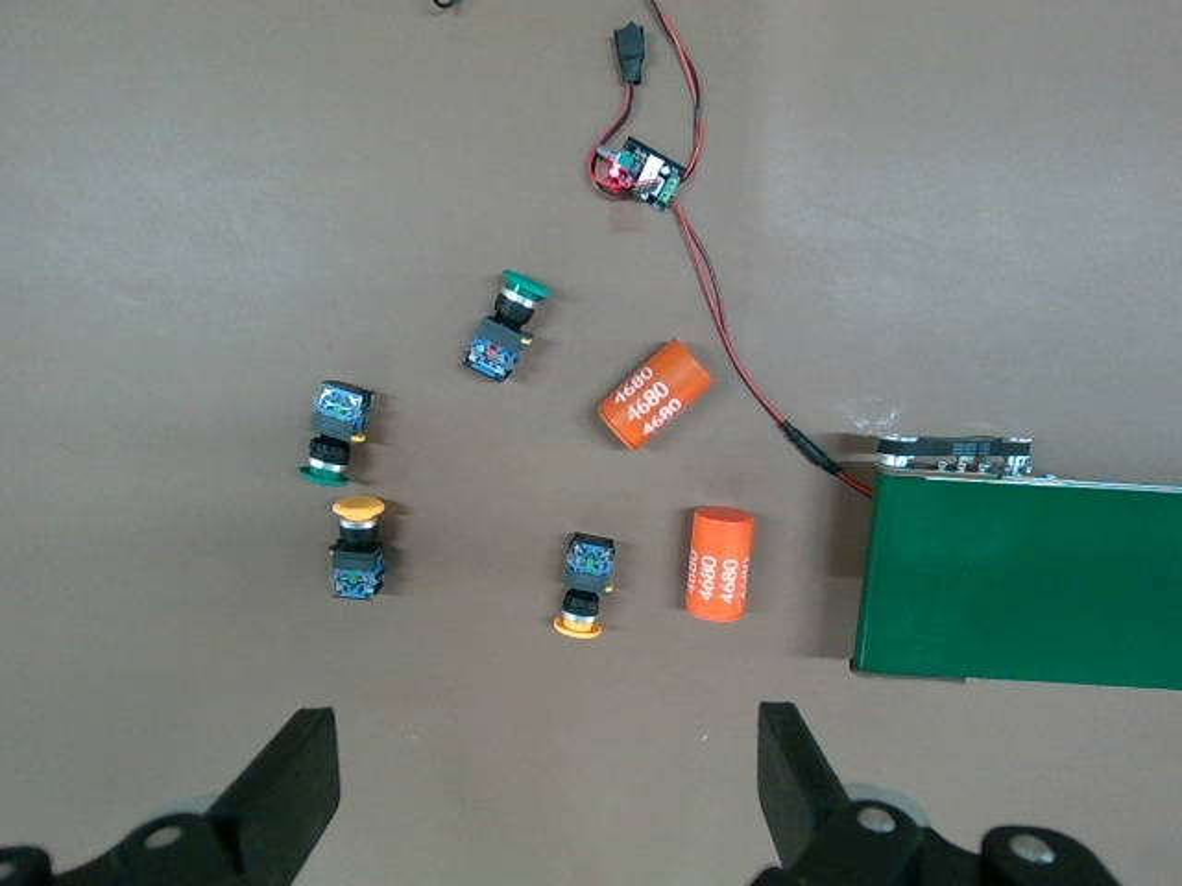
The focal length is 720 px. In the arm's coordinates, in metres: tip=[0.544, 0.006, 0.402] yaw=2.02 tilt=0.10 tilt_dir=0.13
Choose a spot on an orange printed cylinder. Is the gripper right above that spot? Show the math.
Orange printed cylinder: at (671, 379)
Spot straight below the gripper: (601, 432)
Offset right in the image: about 0.052 m
Offset up in the image: about 0.046 m
Image right, in the arm's axes = (cos(yaw), sin(yaw)) = (cos(2.02), sin(2.02)) = (-0.434, 0.901)
Image up, in the arm's axes = (-sin(yaw), cos(yaw)) = (-0.901, -0.434)
Move = offset right * image right + offset up * image up = 0.052 * (-0.434, 0.901) + 0.046 * (-0.901, -0.434) = (-0.064, 0.027) m
Target = tip + move = (0.544, 0.006) + (-0.064, 0.027) = (0.480, 0.033) m
Length of the move = sqrt((-0.064)^2 + 0.027^2) = 0.069 m
Lined up (within 0.02 m)? 0.069 >= 0.02, so no
